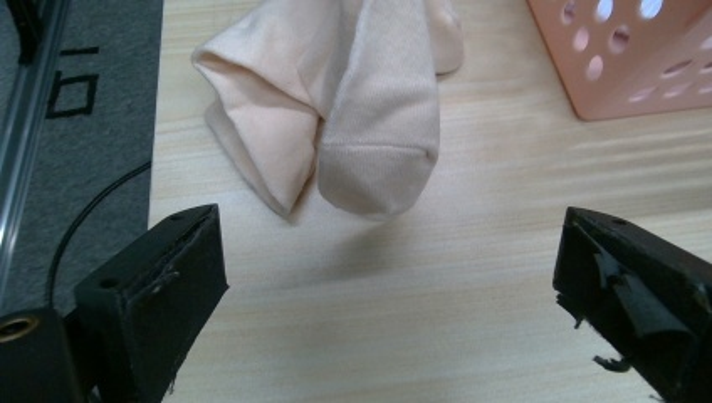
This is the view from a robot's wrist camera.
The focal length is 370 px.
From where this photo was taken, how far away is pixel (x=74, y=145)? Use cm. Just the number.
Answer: 85.3
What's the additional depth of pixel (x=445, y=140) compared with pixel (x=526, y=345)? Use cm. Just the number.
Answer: 2.8
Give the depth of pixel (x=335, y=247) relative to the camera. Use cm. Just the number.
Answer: 14.7
